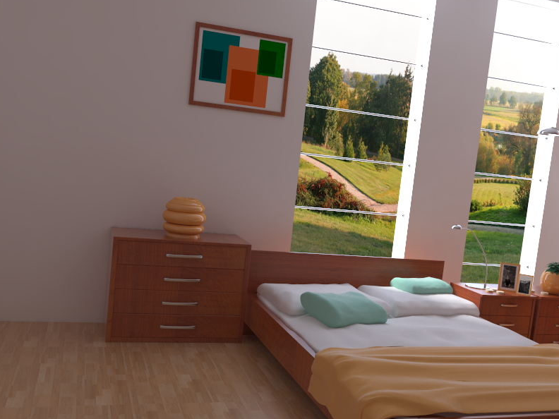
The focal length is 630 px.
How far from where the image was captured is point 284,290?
12.1 feet

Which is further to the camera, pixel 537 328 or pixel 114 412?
pixel 537 328

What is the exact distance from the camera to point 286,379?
331 centimetres

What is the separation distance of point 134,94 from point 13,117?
0.71 m

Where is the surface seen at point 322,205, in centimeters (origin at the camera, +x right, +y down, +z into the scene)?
(46, -4, 661)

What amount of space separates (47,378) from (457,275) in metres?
3.04

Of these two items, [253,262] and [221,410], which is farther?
[253,262]

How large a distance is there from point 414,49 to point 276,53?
2928 millimetres

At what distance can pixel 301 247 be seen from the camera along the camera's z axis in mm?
6597

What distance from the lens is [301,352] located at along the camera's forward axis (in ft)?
9.82

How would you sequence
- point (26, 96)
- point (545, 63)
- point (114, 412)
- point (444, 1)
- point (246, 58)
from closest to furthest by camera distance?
point (114, 412) → point (26, 96) → point (246, 58) → point (444, 1) → point (545, 63)

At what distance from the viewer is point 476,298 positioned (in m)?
4.05

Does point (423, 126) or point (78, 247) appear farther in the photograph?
point (423, 126)

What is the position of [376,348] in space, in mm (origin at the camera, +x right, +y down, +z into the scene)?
(453, 650, 2894)

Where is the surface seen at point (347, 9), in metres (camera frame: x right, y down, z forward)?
(0.70, -2.05, 6.45)

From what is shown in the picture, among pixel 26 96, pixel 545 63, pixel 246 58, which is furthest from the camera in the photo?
pixel 545 63

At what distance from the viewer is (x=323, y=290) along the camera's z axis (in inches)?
150

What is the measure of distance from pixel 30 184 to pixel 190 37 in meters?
1.34

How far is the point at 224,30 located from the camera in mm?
4034

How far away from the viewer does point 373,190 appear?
6695mm

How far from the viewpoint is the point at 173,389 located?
9.91 feet

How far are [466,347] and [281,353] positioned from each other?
3.08 ft

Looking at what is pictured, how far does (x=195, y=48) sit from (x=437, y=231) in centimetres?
219
